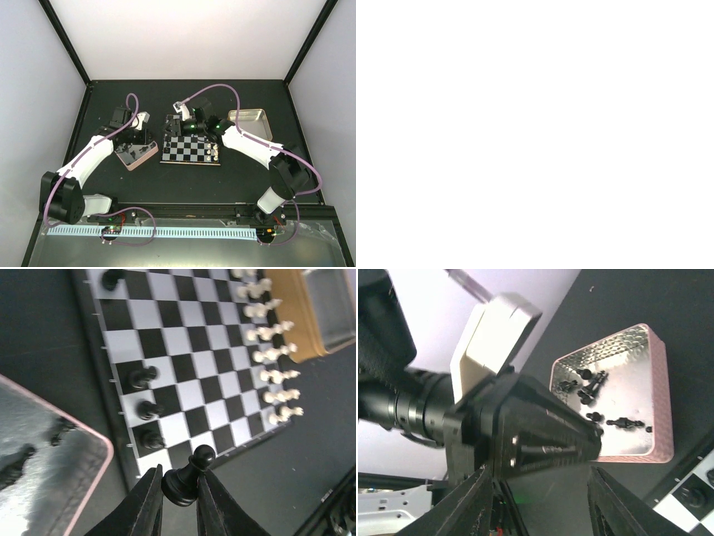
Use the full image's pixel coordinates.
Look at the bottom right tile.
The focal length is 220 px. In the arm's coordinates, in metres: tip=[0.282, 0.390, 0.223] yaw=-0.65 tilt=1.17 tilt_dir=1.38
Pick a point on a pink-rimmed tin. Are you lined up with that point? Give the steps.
Pink-rimmed tin: at (661, 403)
Where the gripper would land if lowered straight down: (686, 504)
Gap right in the picture ~ 0.009 m, after correcting for the viewing angle (in raw pixels, the point is left of the landing spot)
Gap up in the picture ~ 0.105 m
Picture right, in the arm's axes = (cos(yaw), sin(yaw)) = (cos(-0.65), sin(-0.65)) = (0.796, -0.605)
Picture up, in the arm's axes = (-sin(yaw), cos(yaw)) = (0.605, 0.796)
Move = gap right * picture right + gap up * picture up = 0.009 * (0.796, -0.605) + 0.105 * (0.605, 0.796) = (0.071, 0.078) m
Goal = tip + move = (0.282, 0.390) + (0.071, 0.078) = (0.353, 0.468) m
Distance to move = sqrt(0.071**2 + 0.078**2) = 0.105 m
Lined up (within 0.02 m)? 0.105 >= 0.02, so no
